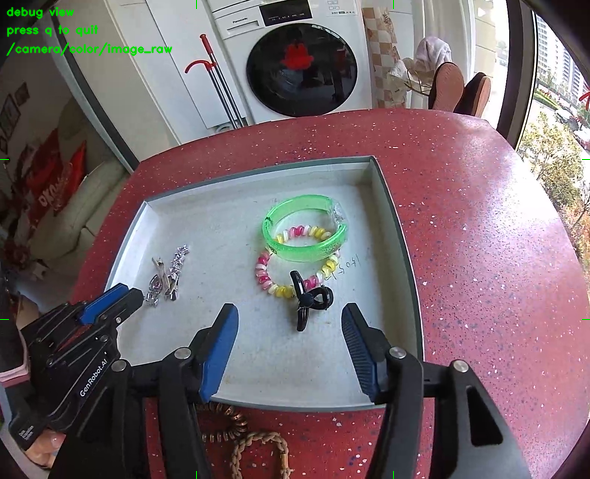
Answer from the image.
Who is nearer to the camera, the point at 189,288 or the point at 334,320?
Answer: point at 334,320
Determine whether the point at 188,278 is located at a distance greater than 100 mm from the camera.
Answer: yes
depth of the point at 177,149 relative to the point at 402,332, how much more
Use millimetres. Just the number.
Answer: 278
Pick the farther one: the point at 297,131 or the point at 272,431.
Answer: point at 297,131
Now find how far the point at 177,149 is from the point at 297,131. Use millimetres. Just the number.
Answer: 265
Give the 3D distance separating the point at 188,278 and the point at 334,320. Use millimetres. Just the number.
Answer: 146
